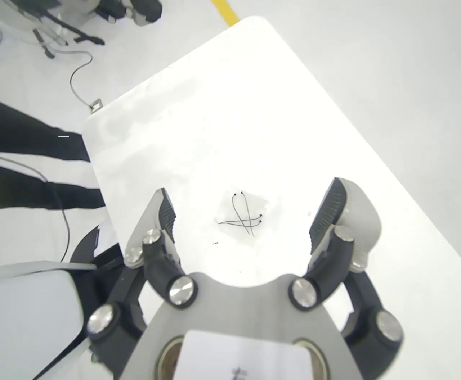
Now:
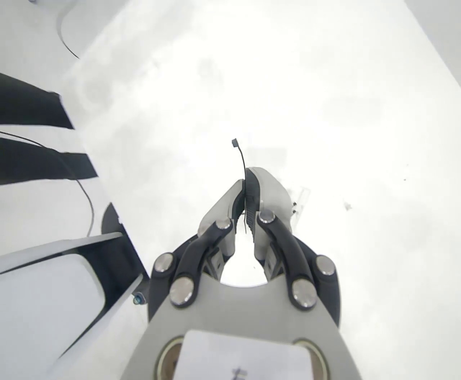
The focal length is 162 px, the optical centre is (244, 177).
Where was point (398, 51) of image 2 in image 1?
[324, 114]
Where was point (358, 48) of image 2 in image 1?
[302, 111]
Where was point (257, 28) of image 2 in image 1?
[241, 96]
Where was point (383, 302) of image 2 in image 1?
[342, 289]
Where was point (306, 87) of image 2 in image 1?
[274, 131]
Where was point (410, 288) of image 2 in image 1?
hidden
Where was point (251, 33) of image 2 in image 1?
[237, 99]
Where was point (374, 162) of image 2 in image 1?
[320, 179]
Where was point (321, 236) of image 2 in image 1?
[291, 236]
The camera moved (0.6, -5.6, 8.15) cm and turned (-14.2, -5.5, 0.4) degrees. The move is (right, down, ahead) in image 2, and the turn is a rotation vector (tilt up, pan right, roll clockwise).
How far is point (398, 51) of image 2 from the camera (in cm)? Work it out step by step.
Match in image 1: (324, 114)
Lens distortion: small
With the camera's turn undone = (324, 114) rotated by (14.2, 5.5, -0.4) degrees = (358, 55)
Parallax in x = 358 - 398 = -40 px
Pixels from centre = 358 - 244 = 114 px
Depth = (focal length * move right - pixels from centre * move ahead) / parallax = (162 * 0.6 - 114 * 8.15) / (-40) = (97.2 - 929.1) / (-40) = -831.9 / (-40) = 20.8 cm
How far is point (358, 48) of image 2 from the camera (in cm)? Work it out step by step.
Match in image 1: (302, 111)
Lens distortion: small
With the camera's turn undone = (302, 111) rotated by (14.2, 5.5, -0.4) degrees = (330, 53)
Parallax in x = 330 - 358 = -28 px
Pixels from centre = 330 - 244 = 86 px
Depth = (focal length * move right - pixels from centre * move ahead) / parallax = (162 * 0.6 - 86 * 8.15) / (-28) = (97.2 - 700.9) / (-28) = -603.7 / (-28) = 21.6 cm
